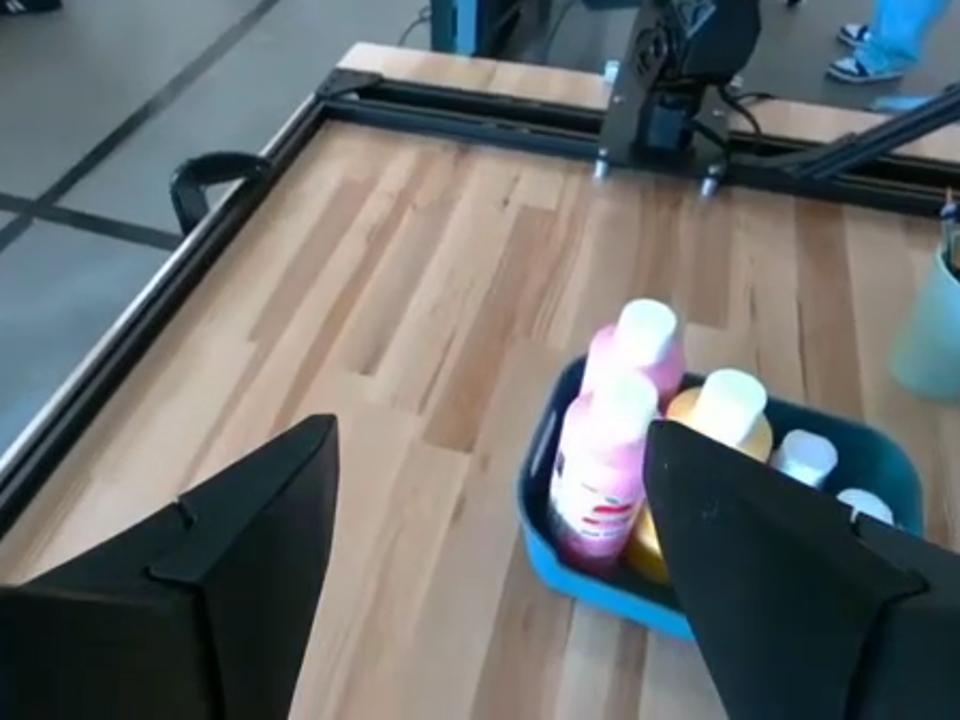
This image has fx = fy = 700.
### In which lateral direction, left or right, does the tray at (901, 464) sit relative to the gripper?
Right.

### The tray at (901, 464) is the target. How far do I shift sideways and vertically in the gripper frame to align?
0.251 metres to the right, 0.140 metres down.

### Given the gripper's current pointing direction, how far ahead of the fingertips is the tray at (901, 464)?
0.241 metres.

